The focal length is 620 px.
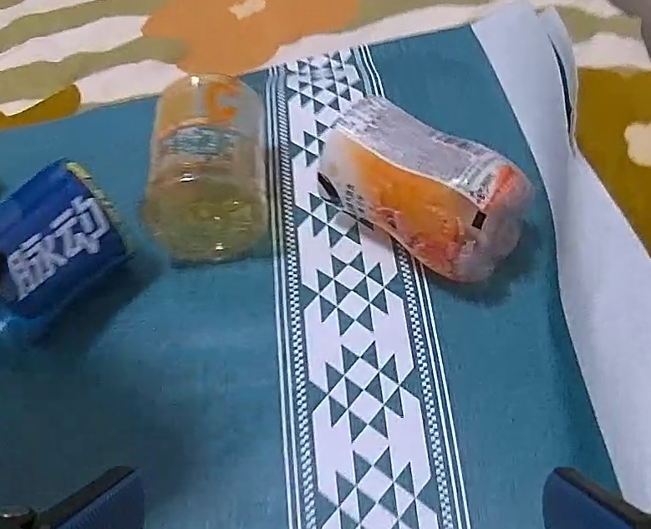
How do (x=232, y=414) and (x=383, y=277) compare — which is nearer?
(x=232, y=414)

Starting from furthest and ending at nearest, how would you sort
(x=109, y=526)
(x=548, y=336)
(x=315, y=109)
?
(x=315, y=109) → (x=548, y=336) → (x=109, y=526)

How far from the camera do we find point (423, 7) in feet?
2.316

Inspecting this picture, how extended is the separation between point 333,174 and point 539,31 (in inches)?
7.22

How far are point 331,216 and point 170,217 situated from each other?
0.266 ft

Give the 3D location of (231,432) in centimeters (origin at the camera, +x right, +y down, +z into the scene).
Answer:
(-3.9, 6.9, 25.1)

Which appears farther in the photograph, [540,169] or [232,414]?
[540,169]

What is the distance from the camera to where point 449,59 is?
38.6 centimetres

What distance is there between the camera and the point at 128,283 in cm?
29.9

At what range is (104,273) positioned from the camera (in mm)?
277

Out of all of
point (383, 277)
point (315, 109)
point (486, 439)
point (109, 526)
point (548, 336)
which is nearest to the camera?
point (109, 526)

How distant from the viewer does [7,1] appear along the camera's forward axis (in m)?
0.868

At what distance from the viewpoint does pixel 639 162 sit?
456 mm

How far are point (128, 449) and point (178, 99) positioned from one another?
166mm

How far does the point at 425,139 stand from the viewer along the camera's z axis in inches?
10.34

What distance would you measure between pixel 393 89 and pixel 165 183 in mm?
165

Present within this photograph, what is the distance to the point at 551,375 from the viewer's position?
9.83 inches

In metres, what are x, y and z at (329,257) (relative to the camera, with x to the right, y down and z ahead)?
(0.002, -0.003, 0.298)

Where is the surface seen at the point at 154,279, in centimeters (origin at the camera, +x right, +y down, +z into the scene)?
(-8.4, 0.6, 30.0)

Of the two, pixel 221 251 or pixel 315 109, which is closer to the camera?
pixel 221 251

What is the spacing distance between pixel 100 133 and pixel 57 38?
53.3 cm

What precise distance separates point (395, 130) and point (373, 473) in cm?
14.4

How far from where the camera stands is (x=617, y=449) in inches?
7.43
